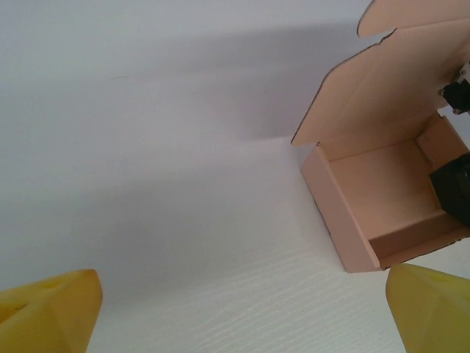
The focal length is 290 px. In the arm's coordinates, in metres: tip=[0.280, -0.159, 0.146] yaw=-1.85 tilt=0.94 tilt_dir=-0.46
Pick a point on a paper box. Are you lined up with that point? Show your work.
Paper box: at (382, 199)
Going straight down, the gripper lands at: (194, 302)
Offset right in the image ≈ 0.171 m
Offset up in the image ≈ 0.093 m
Image right, in the arm's axes = (cos(yaw), sin(yaw)) = (cos(-1.85), sin(-1.85)) = (-0.276, -0.961)
Image up, in the arm's axes = (-sin(yaw), cos(yaw)) = (0.961, -0.276)
Move = offset right × image right + offset up × image up = 0.171 × (-0.276, -0.961) + 0.093 × (0.961, -0.276) = (0.042, -0.190) m
Goal = tip + move = (0.280, -0.159) + (0.042, -0.190) = (0.322, -0.349) m
Length of the move = √(0.042² + (-0.190)²) = 0.195 m
Lined up (within 0.02 m)? 0.195 ≥ 0.02, so no
